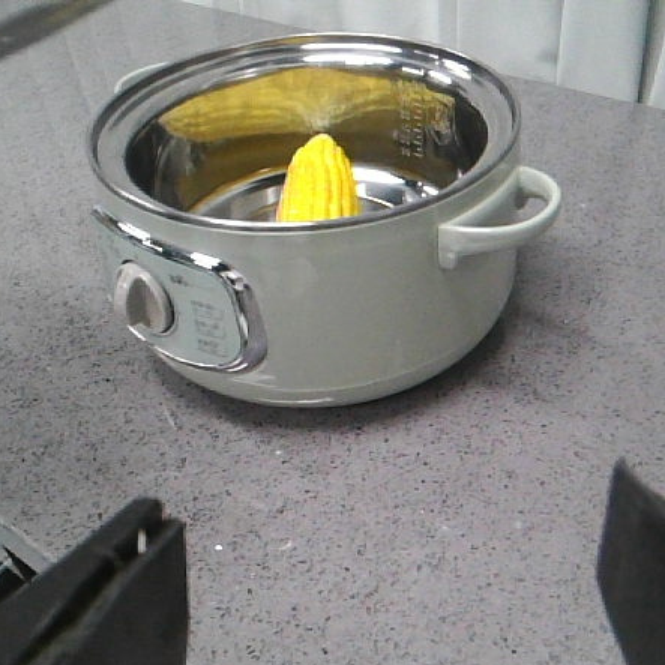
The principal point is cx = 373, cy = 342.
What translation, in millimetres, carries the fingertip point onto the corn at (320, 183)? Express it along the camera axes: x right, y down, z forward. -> (-34, -126, 320)
